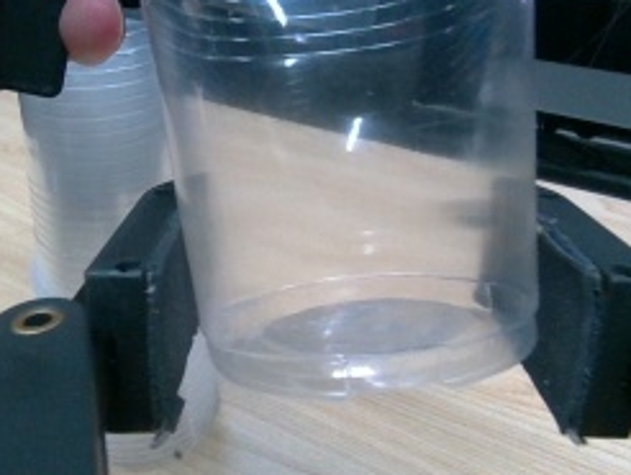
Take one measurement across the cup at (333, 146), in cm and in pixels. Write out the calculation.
True size ≈ 5.1 cm
Endpoints: (174, 156), (532, 135)
Size in pixels = √((532 - 174)² + (156 - 135)²) = 359 px
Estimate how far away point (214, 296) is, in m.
0.082
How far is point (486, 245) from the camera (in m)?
0.077
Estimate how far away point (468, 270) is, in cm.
7.6
